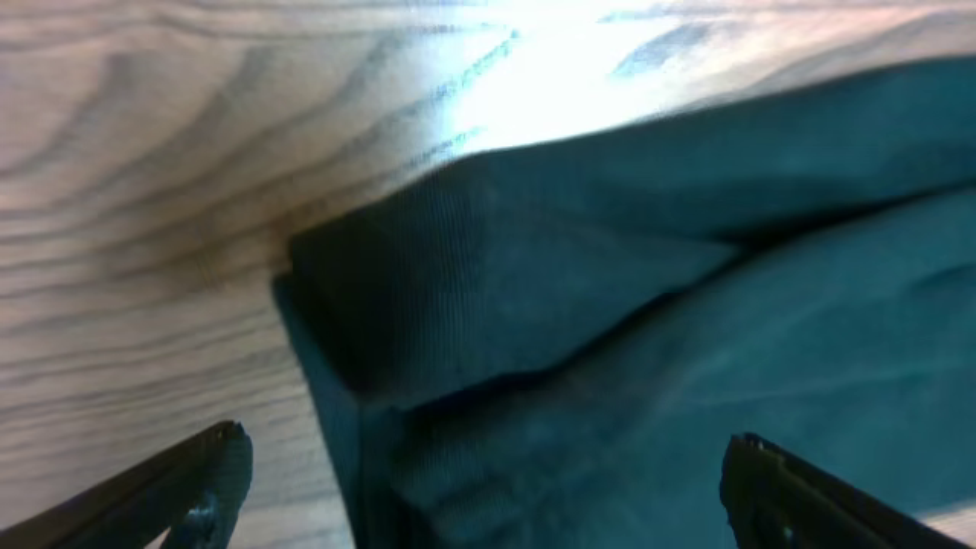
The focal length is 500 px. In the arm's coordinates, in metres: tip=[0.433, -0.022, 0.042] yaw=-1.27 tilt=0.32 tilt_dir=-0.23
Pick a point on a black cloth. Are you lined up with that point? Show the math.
Black cloth: pixel (632, 292)
Spot straight below the gripper: (459, 366)
Error right in the image ≈ 0.052 m
Error up in the image ≈ 0.019 m
Image right, in the arm's axes = (cos(yaw), sin(yaw)) = (cos(-1.27), sin(-1.27)) = (0.296, -0.955)
Image up, in the arm's axes = (-sin(yaw), cos(yaw)) = (0.955, 0.296)
Move = error right × image right + error up × image up = 0.052 × (0.296, -0.955) + 0.019 × (0.955, 0.296) = (0.034, -0.044) m
New position = tip + move = (0.433, -0.022) + (0.034, -0.044) = (0.467, -0.066) m
Distance to move = √(0.034² + (-0.044)²) = 0.056 m
Lined up (within 0.02 m)? 0.056 ≥ 0.02, so no
